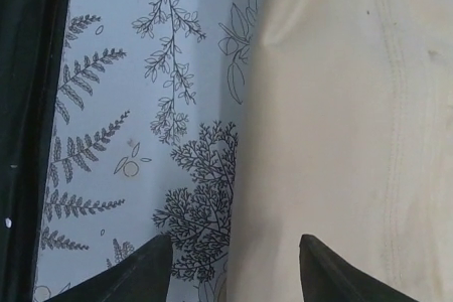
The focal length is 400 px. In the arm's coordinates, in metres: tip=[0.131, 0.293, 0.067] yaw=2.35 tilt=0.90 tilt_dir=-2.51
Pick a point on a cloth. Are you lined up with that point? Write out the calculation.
Cloth: at (400, 141)
Going straight down, the gripper lands at: (217, 232)
Error right in the image ≈ 0.095 m
Error up in the image ≈ 0.048 m
Image right, in the arm's axes = (cos(yaw), sin(yaw)) = (cos(2.35), sin(2.35)) = (-0.703, 0.711)
Image up, in the arm's axes = (-sin(yaw), cos(yaw)) = (-0.711, -0.703)
Move = error right × image right + error up × image up = 0.095 × (-0.703, 0.711) + 0.048 × (-0.711, -0.703) = (-0.101, 0.034) m
Goal = tip + move = (0.131, 0.293) + (-0.101, 0.034) = (0.030, 0.327) m
Distance to move = √((-0.101)² + 0.034²) = 0.107 m
Lined up (within 0.02 m)? 0.107 ≥ 0.02, so no
